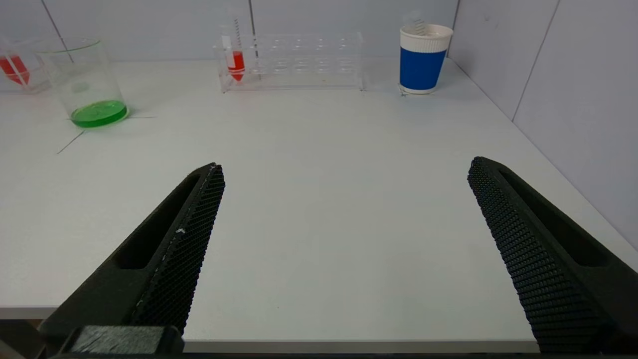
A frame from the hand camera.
How far would I have to move to get from point (342, 55) to point (117, 178) in a straight line in cm?

About 37.5 cm.

Tell which is farther away: point (259, 335) or point (19, 227).

Point (19, 227).

please estimate depth for point (117, 178)
(in cm)

About 35.4 cm.

